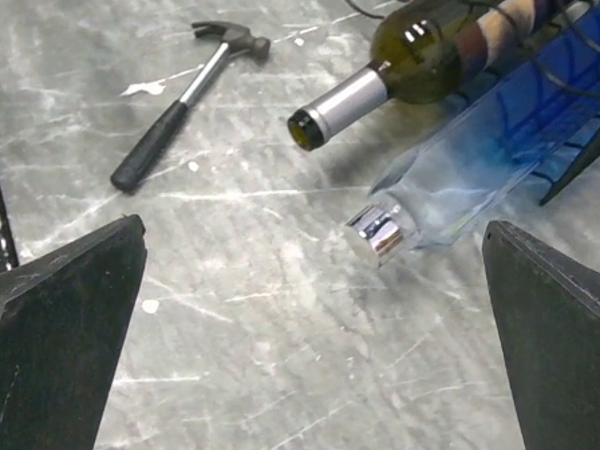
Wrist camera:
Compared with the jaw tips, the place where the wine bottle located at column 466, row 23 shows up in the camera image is higher.
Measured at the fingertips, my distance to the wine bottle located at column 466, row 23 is 30.5 cm.
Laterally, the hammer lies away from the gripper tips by 7.4 cm left.
